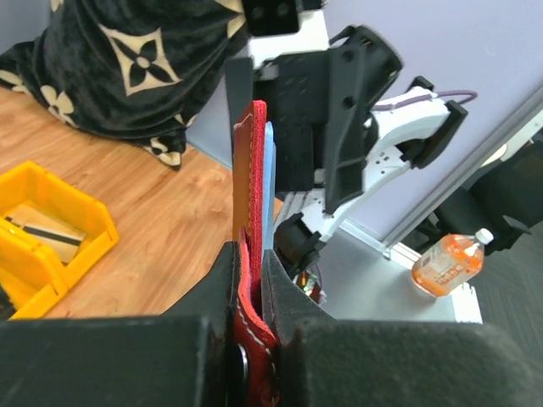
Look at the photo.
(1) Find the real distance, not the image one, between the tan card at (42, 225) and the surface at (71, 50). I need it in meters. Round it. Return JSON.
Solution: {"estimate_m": 0.34}
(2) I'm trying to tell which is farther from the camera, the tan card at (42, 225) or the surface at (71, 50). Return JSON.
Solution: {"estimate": "surface at (71, 50)"}
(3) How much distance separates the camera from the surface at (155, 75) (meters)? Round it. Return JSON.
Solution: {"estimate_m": 0.68}
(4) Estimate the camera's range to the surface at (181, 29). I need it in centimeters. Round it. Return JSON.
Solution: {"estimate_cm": 63}
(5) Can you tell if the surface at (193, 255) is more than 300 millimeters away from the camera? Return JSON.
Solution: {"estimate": true}
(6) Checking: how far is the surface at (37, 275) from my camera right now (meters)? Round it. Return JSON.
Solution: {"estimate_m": 0.48}
